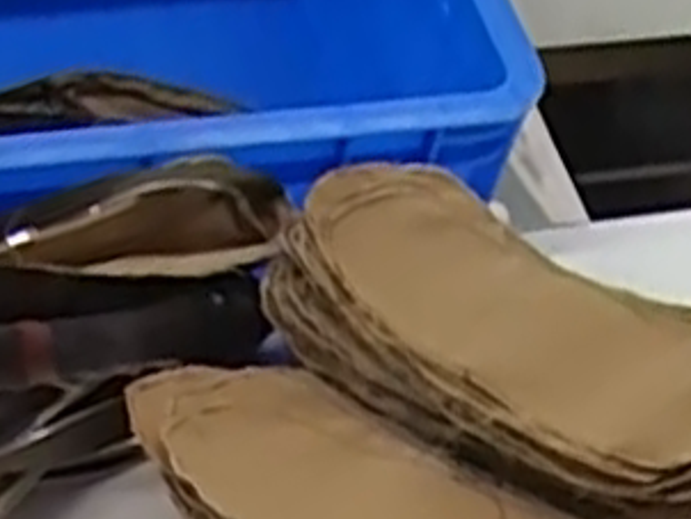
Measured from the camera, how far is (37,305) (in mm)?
476

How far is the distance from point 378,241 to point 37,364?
0.144 meters

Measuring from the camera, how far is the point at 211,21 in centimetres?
87.8

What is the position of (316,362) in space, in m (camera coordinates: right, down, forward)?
(-0.010, 0.038, 0.510)

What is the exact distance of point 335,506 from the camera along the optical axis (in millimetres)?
460

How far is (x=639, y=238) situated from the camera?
27.30 inches

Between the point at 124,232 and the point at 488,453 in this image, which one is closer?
the point at 488,453

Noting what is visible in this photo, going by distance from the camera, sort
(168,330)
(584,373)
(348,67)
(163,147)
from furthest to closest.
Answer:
(348,67) > (163,147) > (168,330) > (584,373)

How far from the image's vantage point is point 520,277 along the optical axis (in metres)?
0.521

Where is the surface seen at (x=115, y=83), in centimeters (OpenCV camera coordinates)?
(-12.9, -9.9, 79.3)

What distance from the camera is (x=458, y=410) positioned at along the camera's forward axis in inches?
18.78

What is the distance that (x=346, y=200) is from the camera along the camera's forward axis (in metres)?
0.548

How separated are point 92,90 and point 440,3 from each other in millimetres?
209

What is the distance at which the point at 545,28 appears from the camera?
1122 millimetres

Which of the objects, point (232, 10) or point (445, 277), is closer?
point (445, 277)

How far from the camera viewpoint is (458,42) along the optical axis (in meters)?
0.693

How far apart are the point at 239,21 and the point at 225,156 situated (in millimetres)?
316

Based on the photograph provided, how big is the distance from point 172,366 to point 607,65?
1.809 feet

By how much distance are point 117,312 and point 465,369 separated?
0.409 feet

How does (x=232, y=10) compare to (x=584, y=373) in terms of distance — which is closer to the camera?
(x=584, y=373)

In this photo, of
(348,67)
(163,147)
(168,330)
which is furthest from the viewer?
(348,67)

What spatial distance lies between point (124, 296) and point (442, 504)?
13.5 centimetres

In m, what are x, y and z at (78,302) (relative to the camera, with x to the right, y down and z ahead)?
(-0.093, 0.015, 0.486)
